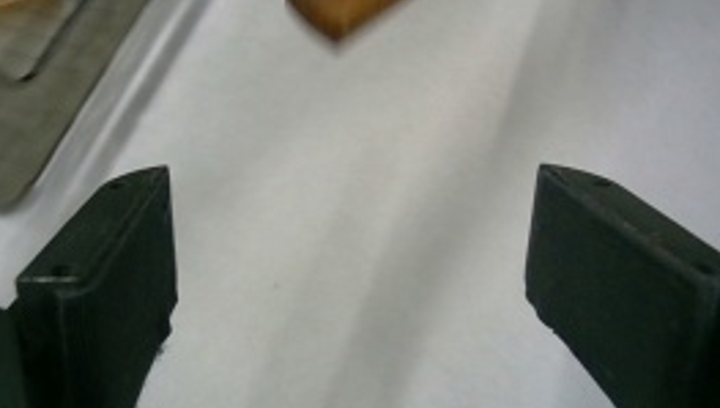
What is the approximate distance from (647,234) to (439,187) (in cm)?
12.0

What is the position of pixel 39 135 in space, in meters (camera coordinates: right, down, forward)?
(-0.110, -0.023, 0.194)

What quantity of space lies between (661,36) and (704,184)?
5.7 cm

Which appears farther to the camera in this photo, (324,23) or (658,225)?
(324,23)

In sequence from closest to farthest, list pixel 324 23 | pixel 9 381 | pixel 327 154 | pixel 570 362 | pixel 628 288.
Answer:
pixel 9 381, pixel 628 288, pixel 324 23, pixel 570 362, pixel 327 154

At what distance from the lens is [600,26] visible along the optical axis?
0.218m

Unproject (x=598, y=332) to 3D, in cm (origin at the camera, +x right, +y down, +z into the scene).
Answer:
(3.2, 1.8, 8.6)

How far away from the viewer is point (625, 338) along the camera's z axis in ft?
0.264

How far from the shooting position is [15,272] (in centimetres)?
19.0

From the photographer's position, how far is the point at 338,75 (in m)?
0.214

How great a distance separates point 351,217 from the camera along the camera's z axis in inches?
7.60

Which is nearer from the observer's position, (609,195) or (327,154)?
(609,195)

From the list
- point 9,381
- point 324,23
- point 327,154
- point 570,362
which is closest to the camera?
point 9,381

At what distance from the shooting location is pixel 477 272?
0.185 m

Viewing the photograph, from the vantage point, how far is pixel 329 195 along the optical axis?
0.196 meters

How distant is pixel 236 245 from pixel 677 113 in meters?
0.151

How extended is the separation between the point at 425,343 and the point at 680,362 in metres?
0.109

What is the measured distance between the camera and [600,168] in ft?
0.645

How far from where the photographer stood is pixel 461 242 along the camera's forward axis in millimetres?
189

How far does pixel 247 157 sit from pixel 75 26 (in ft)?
0.245

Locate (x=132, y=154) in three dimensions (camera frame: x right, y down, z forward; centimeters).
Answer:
(-8.1, -1.8, 20.5)
